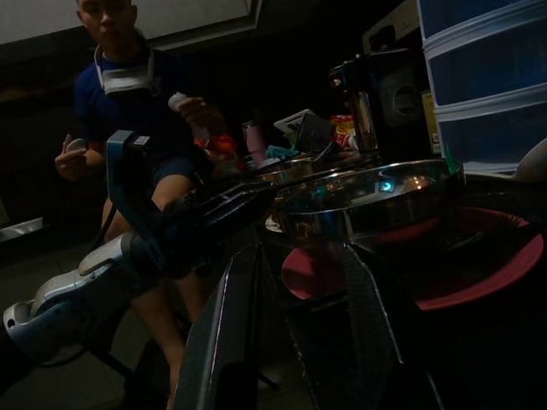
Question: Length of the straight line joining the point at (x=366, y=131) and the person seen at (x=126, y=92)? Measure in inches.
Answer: 32.3

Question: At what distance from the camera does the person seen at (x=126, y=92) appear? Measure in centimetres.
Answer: 118.1

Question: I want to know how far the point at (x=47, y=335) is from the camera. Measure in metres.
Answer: 0.294

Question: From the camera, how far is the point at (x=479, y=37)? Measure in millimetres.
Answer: 471

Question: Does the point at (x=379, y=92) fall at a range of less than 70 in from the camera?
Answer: Yes.

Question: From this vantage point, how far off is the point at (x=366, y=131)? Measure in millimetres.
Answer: 839

